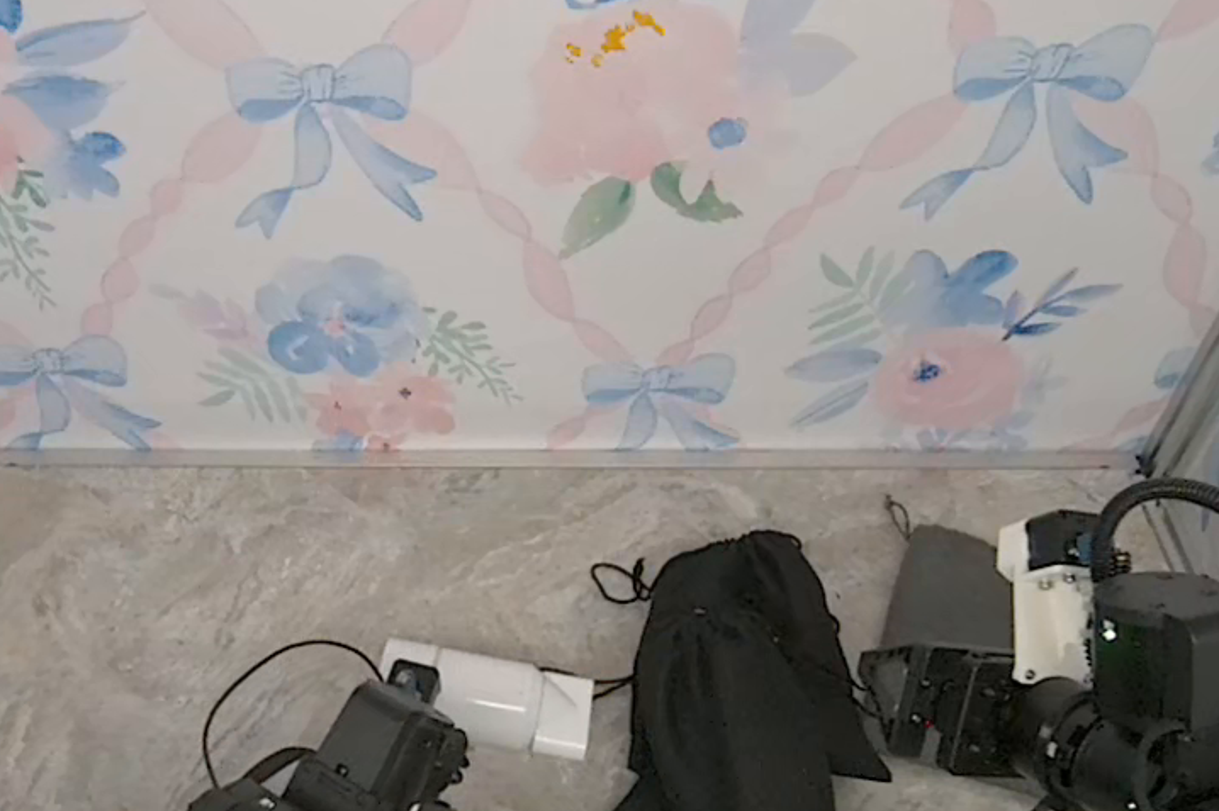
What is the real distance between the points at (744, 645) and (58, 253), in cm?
66.1
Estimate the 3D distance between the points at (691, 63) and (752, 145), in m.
0.09
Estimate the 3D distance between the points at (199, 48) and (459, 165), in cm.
21.7
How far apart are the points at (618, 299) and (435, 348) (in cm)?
17.5
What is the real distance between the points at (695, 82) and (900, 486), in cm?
44.8
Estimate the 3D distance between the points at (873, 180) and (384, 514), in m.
0.51
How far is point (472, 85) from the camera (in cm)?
97.3
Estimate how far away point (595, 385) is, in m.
1.20
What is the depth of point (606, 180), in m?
1.04
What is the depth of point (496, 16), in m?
0.93
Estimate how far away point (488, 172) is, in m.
1.04
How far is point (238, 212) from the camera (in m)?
1.06
